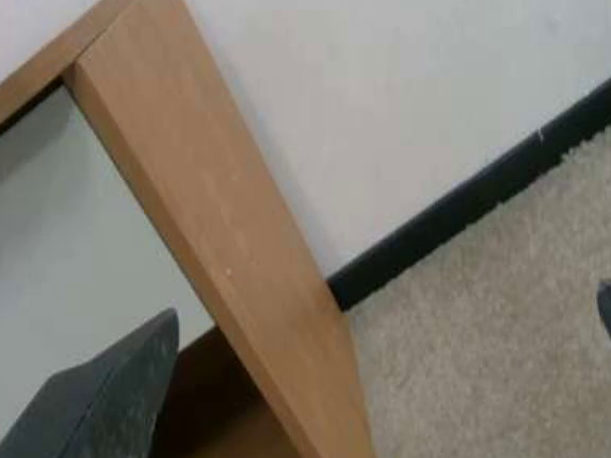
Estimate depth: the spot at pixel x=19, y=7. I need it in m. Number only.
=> 0.596
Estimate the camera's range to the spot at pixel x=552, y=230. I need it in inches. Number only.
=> 24.9
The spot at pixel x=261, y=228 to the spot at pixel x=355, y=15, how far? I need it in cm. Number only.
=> 24.8
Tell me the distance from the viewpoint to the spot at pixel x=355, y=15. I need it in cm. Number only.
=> 62.4
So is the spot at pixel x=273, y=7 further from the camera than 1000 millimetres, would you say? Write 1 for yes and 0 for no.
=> 0
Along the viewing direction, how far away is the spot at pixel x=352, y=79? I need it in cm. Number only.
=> 64.9
